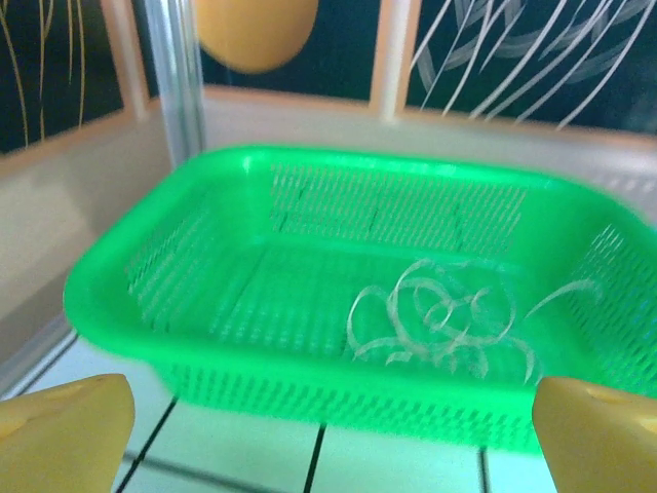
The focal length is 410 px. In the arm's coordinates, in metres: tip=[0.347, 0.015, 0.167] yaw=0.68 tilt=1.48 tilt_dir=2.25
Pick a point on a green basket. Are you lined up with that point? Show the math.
Green basket: at (133, 267)
Spot straight below the gripper: below the image
Offset right in the image ≈ -0.120 m
Offset up in the image ≈ 0.150 m
Image right, in the arm's axes = (cos(yaw), sin(yaw)) = (cos(0.68), sin(0.68)) = (0.778, 0.629)
Image up, in the arm's axes = (-sin(yaw), cos(yaw)) = (-0.629, 0.778)
Move = offset right × image right + offset up × image up = -0.120 × (0.778, 0.629) + 0.150 × (-0.629, 0.778) = (-0.188, 0.041) m
New position = tip + move = (0.347, 0.015) + (-0.188, 0.041) = (0.159, 0.056) m
Length of the move = √((-0.188)² + 0.041²) = 0.192 m
Lined up (within 0.02 m)? 0.192 ≥ 0.02, so no
